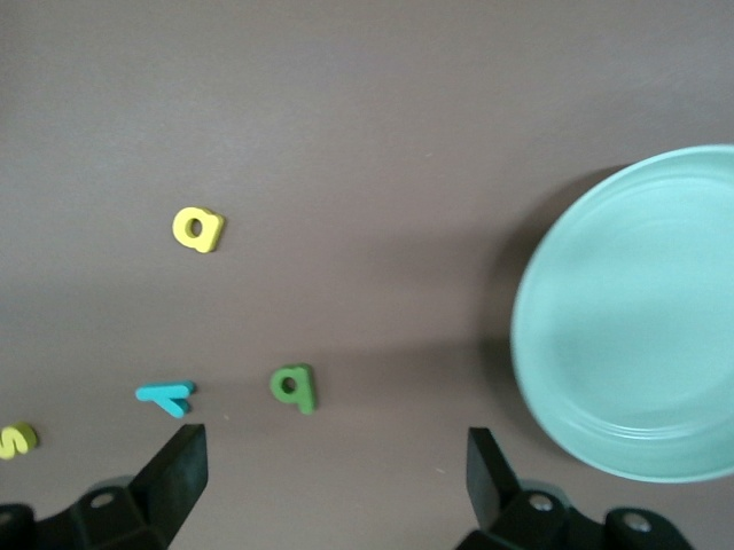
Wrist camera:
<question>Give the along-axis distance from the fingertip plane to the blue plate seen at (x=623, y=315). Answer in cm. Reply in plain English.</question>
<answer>Approx. 10.7 cm.</answer>
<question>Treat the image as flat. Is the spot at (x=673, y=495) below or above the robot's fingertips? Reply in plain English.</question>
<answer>The spot at (x=673, y=495) appears below the robot's fingertips in the image.</answer>
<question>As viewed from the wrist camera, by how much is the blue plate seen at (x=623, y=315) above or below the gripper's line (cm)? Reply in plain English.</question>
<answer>About 2.4 cm up.</answer>
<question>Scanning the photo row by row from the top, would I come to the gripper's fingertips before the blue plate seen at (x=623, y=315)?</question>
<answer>No.</answer>
